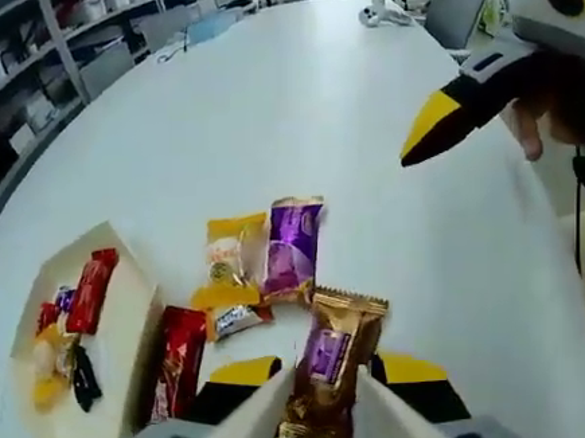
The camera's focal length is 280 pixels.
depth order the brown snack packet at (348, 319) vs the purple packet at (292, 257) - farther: purple packet
